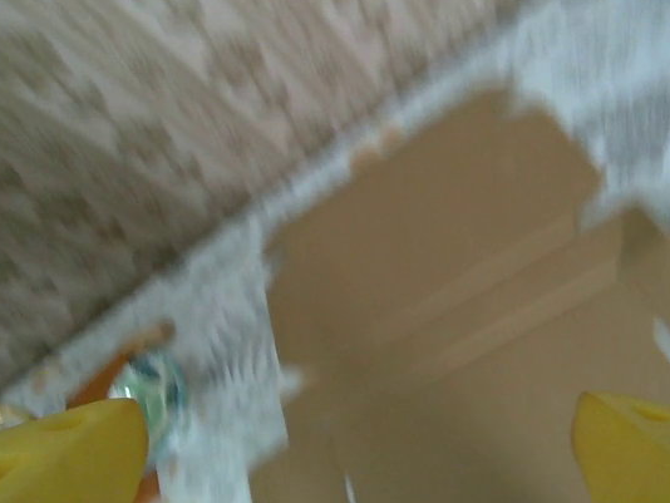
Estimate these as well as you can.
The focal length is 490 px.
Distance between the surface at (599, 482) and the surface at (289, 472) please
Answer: Around 41.9cm.
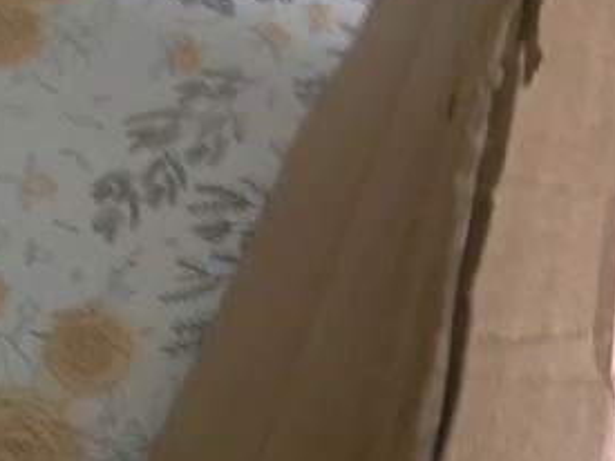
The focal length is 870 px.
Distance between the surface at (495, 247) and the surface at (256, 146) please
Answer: Around 23.9cm.
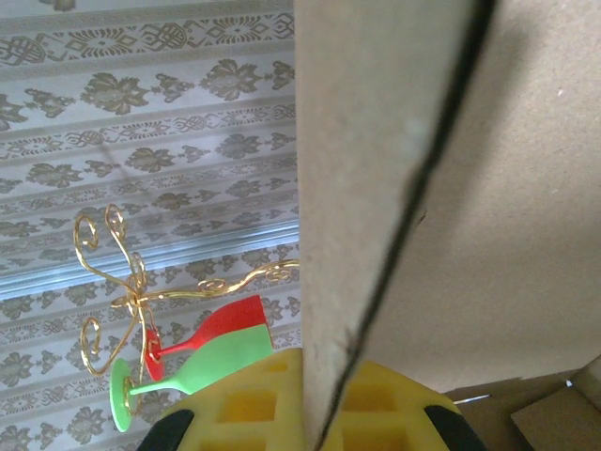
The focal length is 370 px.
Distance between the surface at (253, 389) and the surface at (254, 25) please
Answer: Around 39.4cm.
